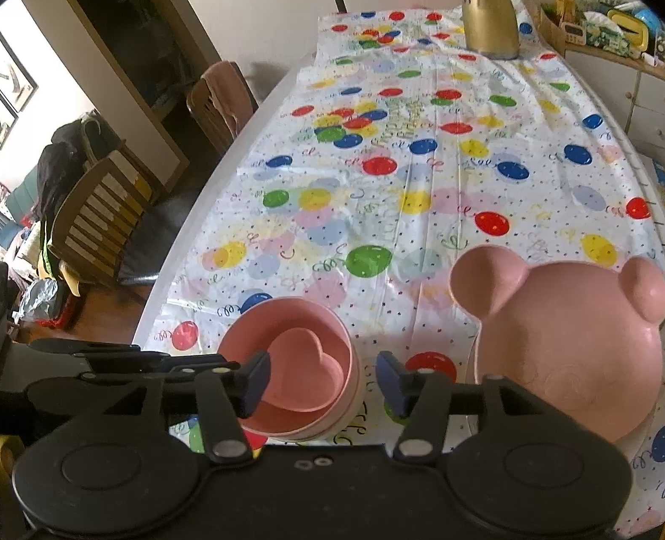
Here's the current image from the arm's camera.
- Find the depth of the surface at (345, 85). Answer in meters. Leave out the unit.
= 0.629
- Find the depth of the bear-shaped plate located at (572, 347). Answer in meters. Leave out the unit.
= 0.216
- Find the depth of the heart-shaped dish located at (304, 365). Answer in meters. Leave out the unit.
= 0.260
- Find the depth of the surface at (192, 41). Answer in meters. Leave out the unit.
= 2.024
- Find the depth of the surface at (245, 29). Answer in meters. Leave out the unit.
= 0.999
